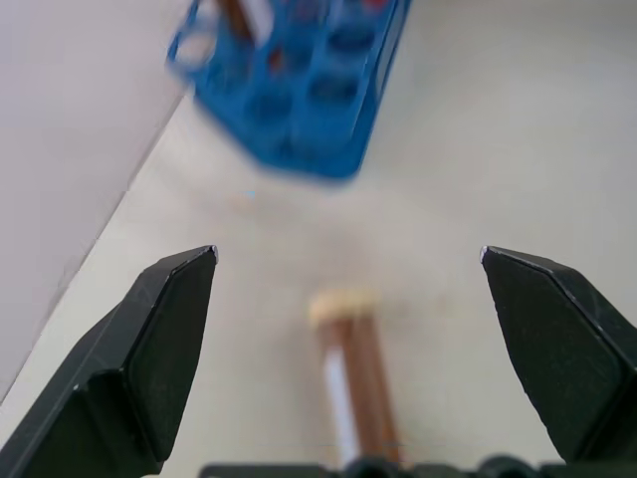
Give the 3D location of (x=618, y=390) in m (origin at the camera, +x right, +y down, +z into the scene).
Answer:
(0.048, 0.024, 0.062)

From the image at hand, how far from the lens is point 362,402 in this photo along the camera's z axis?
0.580ft

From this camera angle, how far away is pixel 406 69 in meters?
0.266

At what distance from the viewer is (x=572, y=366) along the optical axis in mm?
70

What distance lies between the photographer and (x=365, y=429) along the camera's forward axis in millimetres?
174

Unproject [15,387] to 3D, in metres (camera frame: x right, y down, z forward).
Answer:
(-0.190, 0.092, 0.243)

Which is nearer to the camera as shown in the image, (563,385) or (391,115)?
(563,385)

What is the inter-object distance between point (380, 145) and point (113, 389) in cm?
22.0

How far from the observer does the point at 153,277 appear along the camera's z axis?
76mm

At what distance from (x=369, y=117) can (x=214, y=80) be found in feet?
0.311

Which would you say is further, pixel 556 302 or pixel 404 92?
pixel 404 92

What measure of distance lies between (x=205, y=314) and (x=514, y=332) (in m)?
0.073

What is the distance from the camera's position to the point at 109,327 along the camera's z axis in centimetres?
6.5

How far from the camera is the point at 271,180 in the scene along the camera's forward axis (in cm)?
25.7

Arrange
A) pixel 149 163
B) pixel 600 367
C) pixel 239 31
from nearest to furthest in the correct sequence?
pixel 600 367, pixel 239 31, pixel 149 163

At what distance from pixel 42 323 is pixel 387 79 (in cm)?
28.0

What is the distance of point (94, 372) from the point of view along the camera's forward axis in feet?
0.191

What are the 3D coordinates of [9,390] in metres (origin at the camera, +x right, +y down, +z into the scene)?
(-0.194, 0.094, 0.243)

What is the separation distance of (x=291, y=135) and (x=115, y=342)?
6.79 inches

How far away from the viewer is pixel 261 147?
0.240 metres

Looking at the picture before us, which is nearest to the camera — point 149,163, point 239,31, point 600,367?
point 600,367

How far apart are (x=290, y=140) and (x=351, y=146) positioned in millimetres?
36
